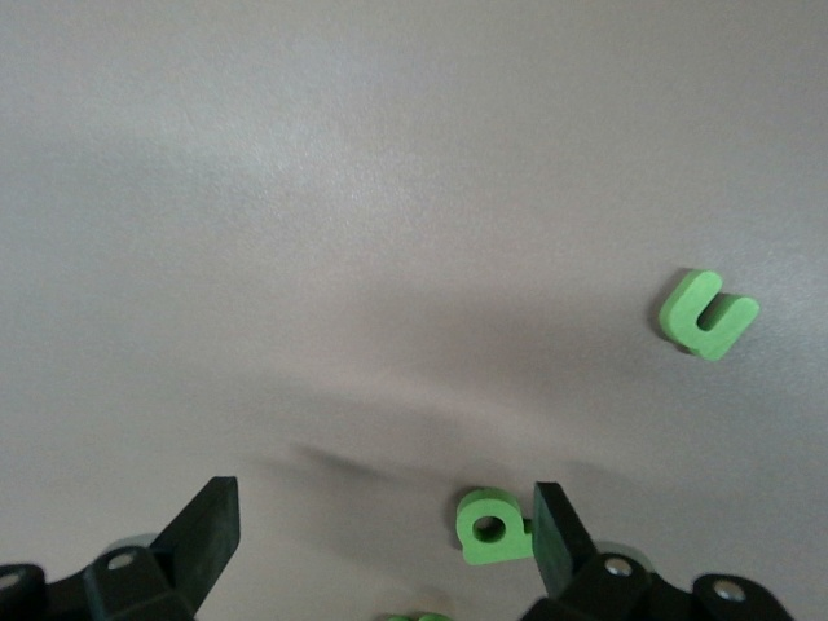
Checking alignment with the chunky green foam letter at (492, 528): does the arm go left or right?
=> Right.
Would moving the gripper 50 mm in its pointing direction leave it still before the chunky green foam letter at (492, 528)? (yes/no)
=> No.
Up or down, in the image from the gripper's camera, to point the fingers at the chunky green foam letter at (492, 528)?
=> Down.
